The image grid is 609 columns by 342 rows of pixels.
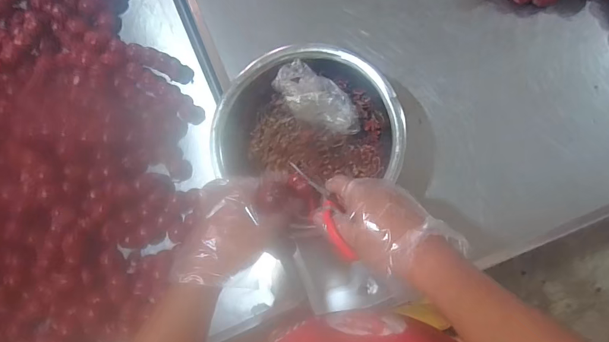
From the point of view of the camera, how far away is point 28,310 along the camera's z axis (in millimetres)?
673

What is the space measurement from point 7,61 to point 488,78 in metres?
0.87

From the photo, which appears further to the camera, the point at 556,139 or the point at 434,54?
the point at 434,54

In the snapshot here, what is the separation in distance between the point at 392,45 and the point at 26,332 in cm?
84.3

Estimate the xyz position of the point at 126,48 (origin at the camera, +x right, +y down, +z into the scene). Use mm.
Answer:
(-326, -225, 722)

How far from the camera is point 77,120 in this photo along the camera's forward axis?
670mm

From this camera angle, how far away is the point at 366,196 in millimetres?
418

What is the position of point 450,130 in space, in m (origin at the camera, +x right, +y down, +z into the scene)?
(0.247, -0.068, 0.620)

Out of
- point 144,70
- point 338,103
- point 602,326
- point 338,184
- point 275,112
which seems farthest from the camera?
point 602,326

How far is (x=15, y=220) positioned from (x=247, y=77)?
1.447ft

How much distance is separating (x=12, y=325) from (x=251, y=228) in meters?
0.55

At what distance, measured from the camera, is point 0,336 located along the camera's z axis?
0.69 metres

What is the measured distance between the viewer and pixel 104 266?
638 millimetres

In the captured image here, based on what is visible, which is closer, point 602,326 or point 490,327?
point 490,327

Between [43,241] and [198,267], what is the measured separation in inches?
15.38

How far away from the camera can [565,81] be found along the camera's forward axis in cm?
60.6

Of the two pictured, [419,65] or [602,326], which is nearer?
[419,65]

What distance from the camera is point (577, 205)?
57.6 cm

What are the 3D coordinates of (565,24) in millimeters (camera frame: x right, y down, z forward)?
(449, -251, 621)

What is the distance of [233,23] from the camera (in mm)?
737

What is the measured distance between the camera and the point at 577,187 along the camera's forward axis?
58.1 cm

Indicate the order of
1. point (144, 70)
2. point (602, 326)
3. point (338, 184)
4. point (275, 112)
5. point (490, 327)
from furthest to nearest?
point (602, 326) → point (144, 70) → point (275, 112) → point (338, 184) → point (490, 327)

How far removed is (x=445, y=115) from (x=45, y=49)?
752mm
